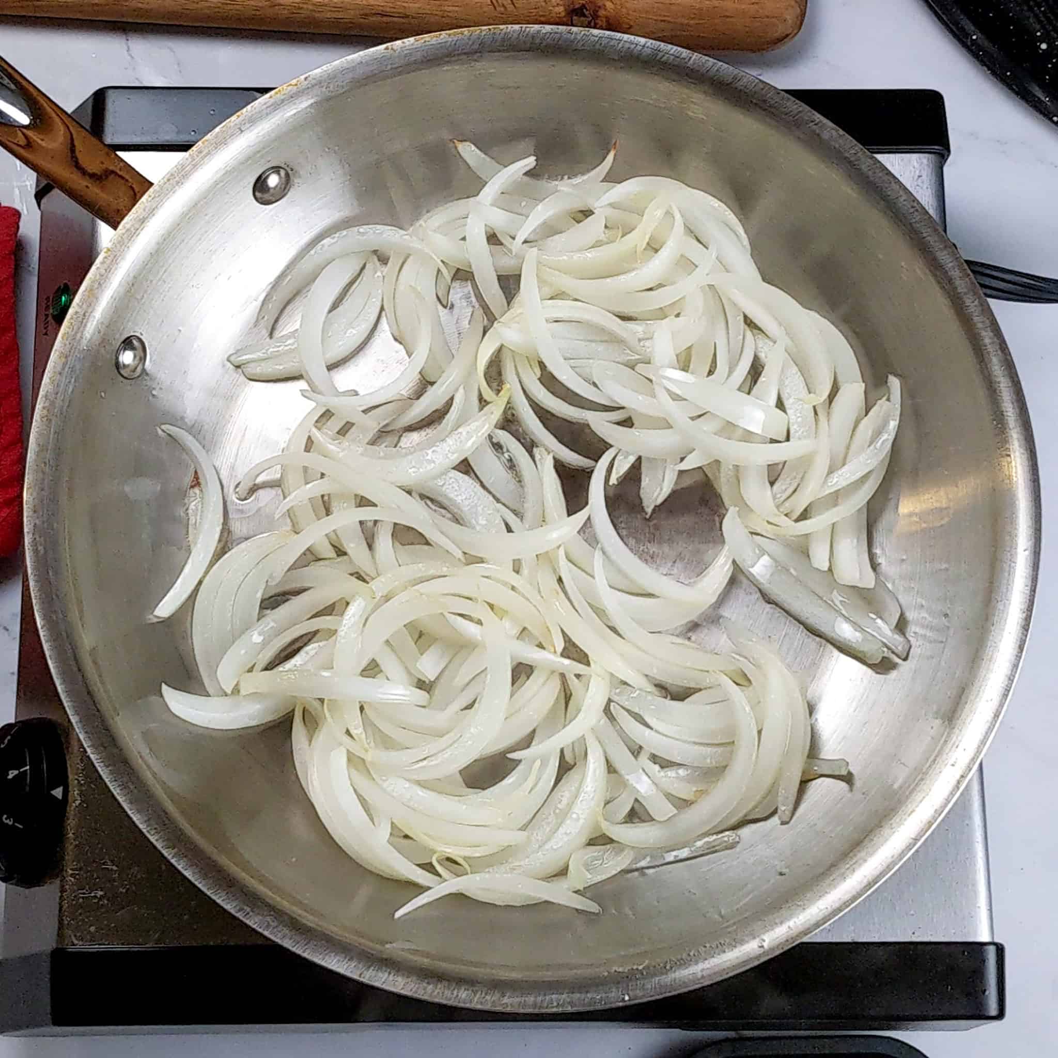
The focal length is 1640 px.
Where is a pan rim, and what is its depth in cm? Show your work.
Position in the image: (833, 878)
Edges: (70, 715), (1025, 419)
Apparent span = sqrt((1025 - 70)^2 + (715 - 419)^2) = 1000 px
Real span: about 29.2 cm
Distance = focal length * real span / apparent span = 1640 * 29.2 / 1000 = 47.9 cm
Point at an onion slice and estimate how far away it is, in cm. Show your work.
Position in the image: (204, 525)
Edges: (170, 616), (200, 445)
Apparent span = sqrt((200 - 170)^2 + (616 - 445)^2) = 174 px
Real span: about 5.7 cm
Distance = focal length * real span / apparent span = 1640 * 5.7 / 174 = 53.7 cm
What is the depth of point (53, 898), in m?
0.501
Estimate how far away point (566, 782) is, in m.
0.521
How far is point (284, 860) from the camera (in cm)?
49.8
